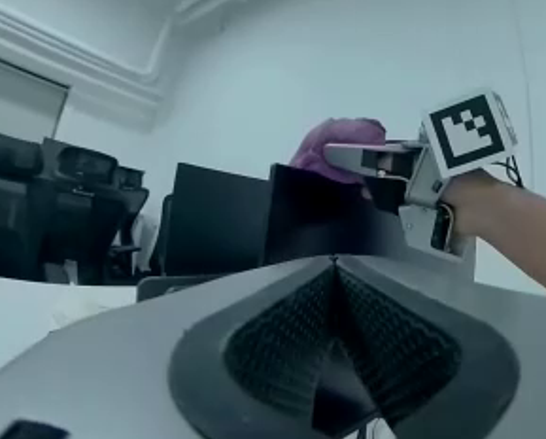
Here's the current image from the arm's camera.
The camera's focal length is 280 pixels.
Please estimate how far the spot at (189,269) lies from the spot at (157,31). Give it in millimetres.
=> 3491 mm
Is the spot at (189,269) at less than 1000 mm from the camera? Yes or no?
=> Yes
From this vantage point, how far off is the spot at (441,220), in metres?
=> 0.253 m
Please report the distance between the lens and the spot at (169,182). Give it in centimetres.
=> 300.0 cm
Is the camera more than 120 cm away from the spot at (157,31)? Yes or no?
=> Yes
